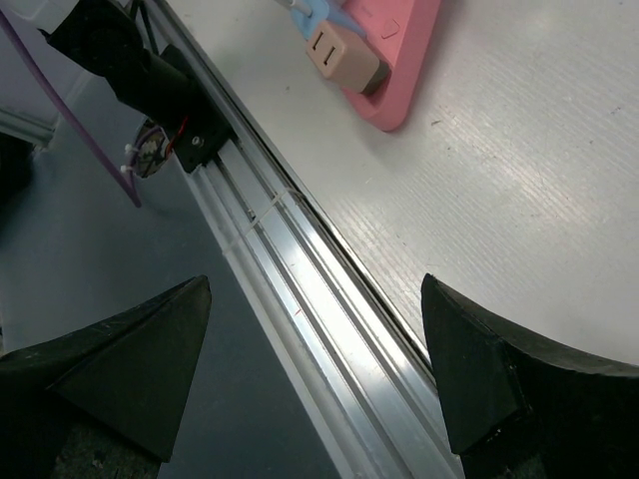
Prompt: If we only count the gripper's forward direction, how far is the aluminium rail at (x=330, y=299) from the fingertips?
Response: 76 mm or so.

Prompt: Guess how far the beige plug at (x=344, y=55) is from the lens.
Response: Close to 247 mm.

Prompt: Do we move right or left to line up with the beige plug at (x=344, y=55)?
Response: Right for the beige plug at (x=344, y=55).

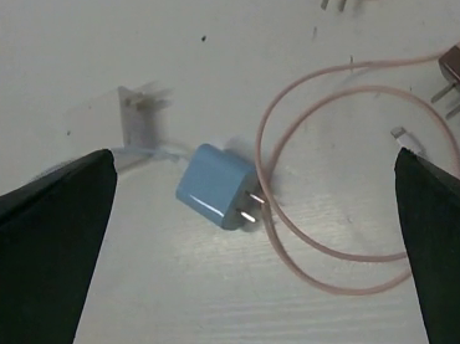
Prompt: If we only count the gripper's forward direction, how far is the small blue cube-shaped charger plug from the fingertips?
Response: 74 mm or so.

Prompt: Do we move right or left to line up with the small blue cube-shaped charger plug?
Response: Left for the small blue cube-shaped charger plug.

